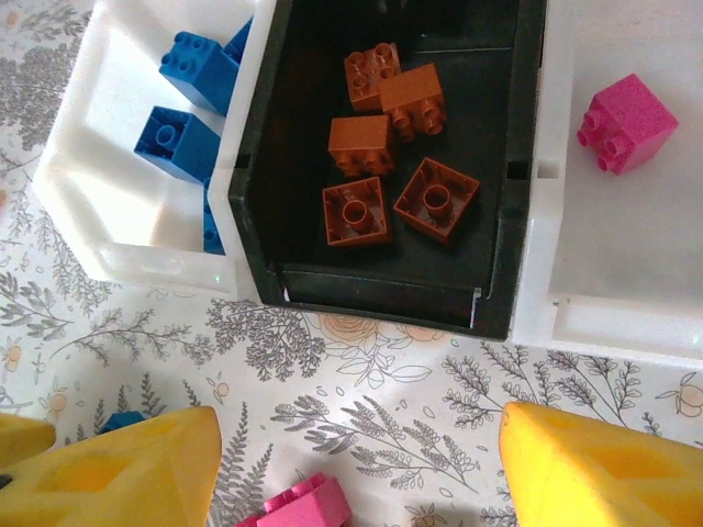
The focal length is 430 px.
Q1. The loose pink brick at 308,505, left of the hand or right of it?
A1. Left.

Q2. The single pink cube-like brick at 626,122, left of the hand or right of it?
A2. Right.

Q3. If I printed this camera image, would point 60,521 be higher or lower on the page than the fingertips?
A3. Lower.

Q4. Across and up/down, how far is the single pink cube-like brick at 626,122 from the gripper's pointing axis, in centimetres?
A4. Right by 11.9 centimetres, then up by 4.9 centimetres.

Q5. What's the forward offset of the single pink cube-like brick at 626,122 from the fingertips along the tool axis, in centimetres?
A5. 12.4 centimetres.

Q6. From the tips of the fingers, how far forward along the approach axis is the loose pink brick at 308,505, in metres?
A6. 0.057 metres.

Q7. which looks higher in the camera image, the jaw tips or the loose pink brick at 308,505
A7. The jaw tips.

